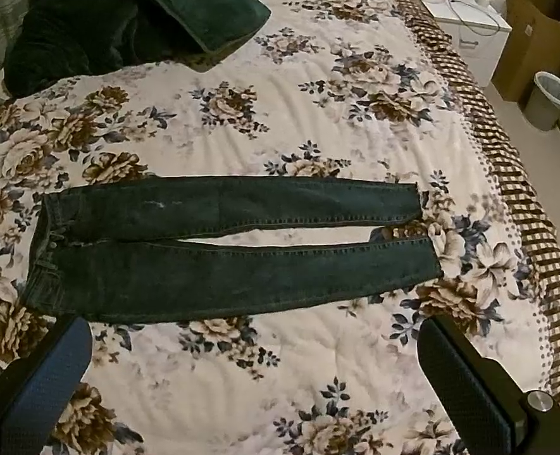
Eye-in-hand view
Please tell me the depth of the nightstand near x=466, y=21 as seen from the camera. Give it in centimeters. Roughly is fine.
The camera is 138 centimeters from the nightstand near x=466, y=21.
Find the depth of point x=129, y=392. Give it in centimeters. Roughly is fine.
The camera is 61 centimeters from point x=129, y=392.
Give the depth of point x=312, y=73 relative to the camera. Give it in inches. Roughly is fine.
It's roughly 42 inches from the lens.
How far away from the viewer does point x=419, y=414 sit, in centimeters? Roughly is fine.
It's about 62 centimeters away.
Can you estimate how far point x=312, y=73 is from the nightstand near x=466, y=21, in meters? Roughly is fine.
Estimated: 0.91 meters.
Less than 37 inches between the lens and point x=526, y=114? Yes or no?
no
